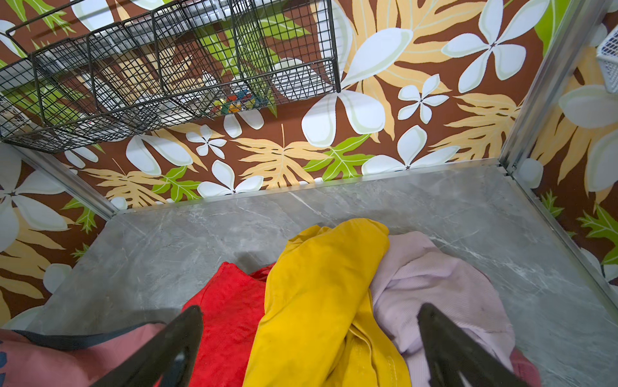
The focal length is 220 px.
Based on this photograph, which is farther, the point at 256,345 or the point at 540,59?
the point at 540,59

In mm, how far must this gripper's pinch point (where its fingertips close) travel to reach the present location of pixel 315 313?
185

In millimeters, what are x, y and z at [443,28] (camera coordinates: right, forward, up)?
(224, 360, 255)

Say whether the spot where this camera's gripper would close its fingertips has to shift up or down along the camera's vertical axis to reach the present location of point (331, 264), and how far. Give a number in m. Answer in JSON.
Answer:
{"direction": "down", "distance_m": 0.041}

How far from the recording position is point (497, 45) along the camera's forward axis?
372mm

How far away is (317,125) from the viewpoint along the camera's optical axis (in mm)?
497

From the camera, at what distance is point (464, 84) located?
16.48 inches

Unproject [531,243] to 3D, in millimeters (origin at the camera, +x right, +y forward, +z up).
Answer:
(381, 370, -80)

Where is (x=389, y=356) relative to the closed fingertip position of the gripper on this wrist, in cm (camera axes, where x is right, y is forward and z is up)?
(8.6, 13.2, -10.9)

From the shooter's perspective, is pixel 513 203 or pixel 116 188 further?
pixel 116 188

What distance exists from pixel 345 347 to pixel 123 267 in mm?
606

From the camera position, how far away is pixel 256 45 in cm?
38.8

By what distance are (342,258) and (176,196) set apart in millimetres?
626

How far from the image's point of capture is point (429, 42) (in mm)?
374

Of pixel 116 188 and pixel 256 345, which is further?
pixel 116 188

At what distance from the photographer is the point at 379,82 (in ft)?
1.395

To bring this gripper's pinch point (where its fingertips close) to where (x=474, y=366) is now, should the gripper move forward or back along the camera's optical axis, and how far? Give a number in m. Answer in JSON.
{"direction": "back", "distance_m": 0.034}

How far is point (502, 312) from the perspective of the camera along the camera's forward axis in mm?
256

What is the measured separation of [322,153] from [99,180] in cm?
70.0

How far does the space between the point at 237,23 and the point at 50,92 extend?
43.9cm

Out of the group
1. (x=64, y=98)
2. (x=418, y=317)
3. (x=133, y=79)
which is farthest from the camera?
(x=64, y=98)

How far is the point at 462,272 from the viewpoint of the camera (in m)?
0.276

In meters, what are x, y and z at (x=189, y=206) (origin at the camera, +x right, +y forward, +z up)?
(-0.361, 0.655, -0.039)

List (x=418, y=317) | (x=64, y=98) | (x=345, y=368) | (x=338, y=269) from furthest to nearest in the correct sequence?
(x=64, y=98) > (x=338, y=269) > (x=345, y=368) > (x=418, y=317)

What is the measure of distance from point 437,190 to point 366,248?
26.7 centimetres

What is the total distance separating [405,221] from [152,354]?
459 mm

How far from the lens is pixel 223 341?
30.9 centimetres
